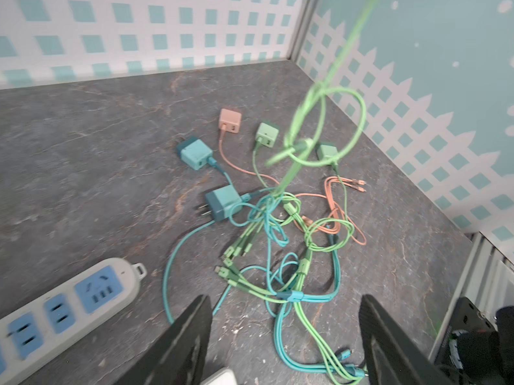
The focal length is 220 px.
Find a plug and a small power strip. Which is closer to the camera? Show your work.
Plug: pixel (228, 116), depth ≈ 43.8 cm
Small power strip: pixel (47, 334), depth ≈ 20.2 cm
Comparison: 20.2 < 43.8
Closer to the camera: small power strip
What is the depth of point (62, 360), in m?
0.216
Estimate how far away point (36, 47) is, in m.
0.367
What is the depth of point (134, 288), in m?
0.245
